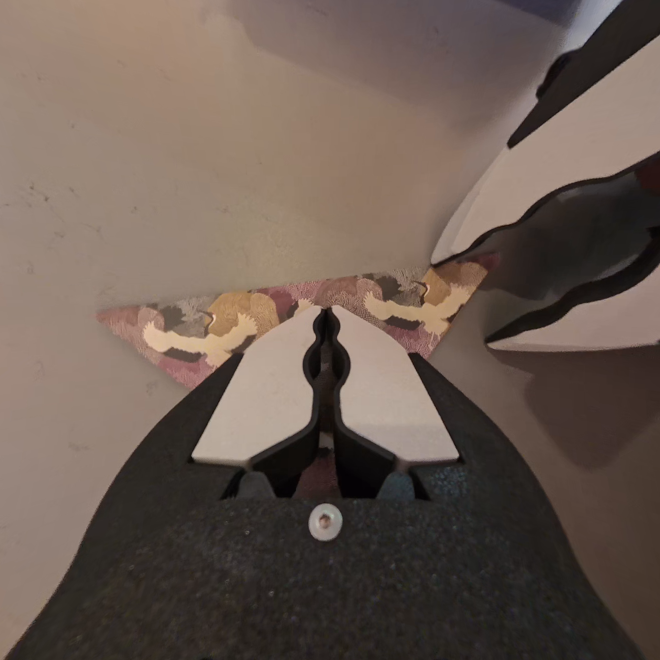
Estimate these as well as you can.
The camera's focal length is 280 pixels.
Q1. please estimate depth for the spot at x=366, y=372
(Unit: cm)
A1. 8.7 cm.

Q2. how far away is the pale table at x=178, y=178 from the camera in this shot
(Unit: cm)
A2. 15.5 cm.

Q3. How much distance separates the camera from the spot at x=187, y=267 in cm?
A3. 14.9 cm.

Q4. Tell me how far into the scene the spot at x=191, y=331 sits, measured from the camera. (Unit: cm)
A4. 14.6 cm.

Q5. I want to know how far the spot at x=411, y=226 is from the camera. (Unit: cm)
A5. 15.2 cm.

